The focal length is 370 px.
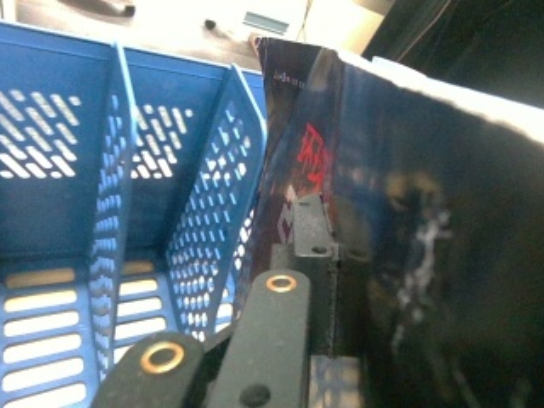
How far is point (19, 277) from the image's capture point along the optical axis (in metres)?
0.38

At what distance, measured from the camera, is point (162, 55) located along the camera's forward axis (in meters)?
0.26

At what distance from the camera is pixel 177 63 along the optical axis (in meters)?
0.27

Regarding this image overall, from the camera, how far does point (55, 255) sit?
402 mm

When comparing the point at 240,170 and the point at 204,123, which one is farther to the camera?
the point at 204,123

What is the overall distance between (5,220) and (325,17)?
1.70m

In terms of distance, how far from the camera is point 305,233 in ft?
0.30

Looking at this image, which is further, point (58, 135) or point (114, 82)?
point (58, 135)

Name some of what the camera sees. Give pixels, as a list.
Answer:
- glossy dark cover (461,255)

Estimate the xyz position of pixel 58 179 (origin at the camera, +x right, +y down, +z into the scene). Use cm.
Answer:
(-17.9, -2.1, 32.1)

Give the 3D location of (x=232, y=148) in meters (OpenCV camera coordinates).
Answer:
(-0.030, -0.043, 0.289)

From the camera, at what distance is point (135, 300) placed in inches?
16.30

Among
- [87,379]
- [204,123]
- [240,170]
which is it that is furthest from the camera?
[87,379]

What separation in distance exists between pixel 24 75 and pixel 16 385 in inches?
10.37

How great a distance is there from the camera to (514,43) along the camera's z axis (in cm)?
143.7

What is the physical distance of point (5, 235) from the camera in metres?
0.35

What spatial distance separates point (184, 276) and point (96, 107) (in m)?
0.19

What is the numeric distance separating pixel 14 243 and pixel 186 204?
0.544ft
